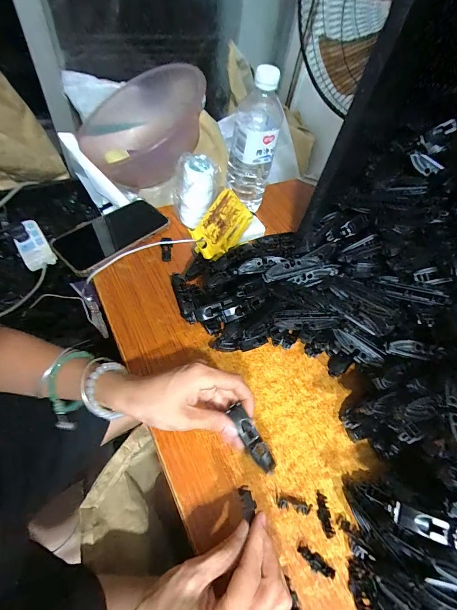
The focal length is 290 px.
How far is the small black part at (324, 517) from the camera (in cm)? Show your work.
Edge pixels: (317, 491), (329, 538)
True size ≈ 4.8 cm
Apparent size = sqrt((329 - 317)^2 + (538 - 491)^2) = 49 px
Distance = focal length * true size / apparent size = 290 * 4.8 / 49 = 28.4 cm
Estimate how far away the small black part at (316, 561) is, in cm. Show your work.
Edge pixels: (298, 544), (333, 579)
True size ≈ 4.4 cm
Apparent size = sqrt((333 - 298)^2 + (579 - 544)^2) = 49 px
Distance = focal length * true size / apparent size = 290 * 4.4 / 49 = 26.0 cm
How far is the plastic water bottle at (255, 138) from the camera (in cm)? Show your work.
Edge pixels: (273, 65), (240, 199)
True size ≈ 21.7 cm
Apparent size = sqrt((273 - 240)^2 + (199 - 65)^2) = 138 px
Distance = focal length * true size / apparent size = 290 * 21.7 / 138 = 45.6 cm
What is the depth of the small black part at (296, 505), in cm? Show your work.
Edge pixels: (275, 499), (311, 508)
True size ≈ 3.7 cm
Apparent size = sqrt((311 - 275)^2 + (508 - 499)^2) = 37 px
Distance = focal length * true size / apparent size = 290 * 3.7 / 37 = 29.0 cm
